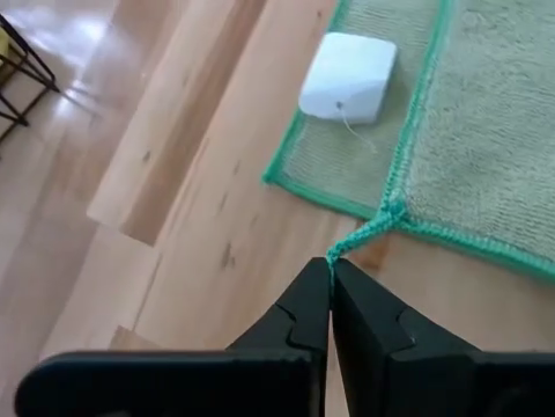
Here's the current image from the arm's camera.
1. how far between the spot at (x=398, y=278) and the spot at (x=152, y=308)
a: 12.4 cm
b: 25.5 cm
a
2. How far is the spot at (x=317, y=339) to the spot at (x=461, y=96)?
a: 16.4 cm
b: 4.4 cm
c: 10.6 cm
d: 6.8 cm
a
3. Estimate, in the real 3D scene, the distance from the spot at (x=295, y=132) to the spot at (x=430, y=198).
a: 7.5 cm
b: 4.8 cm
a
4. I want the one farther from the camera, the spot at (x=295, y=132) or the spot at (x=317, y=339).
a: the spot at (x=295, y=132)
b: the spot at (x=317, y=339)
a
5. From where the camera is, is the spot at (x=398, y=278) the more distant one compared to the spot at (x=106, y=330)?
a: Yes
b: No
b
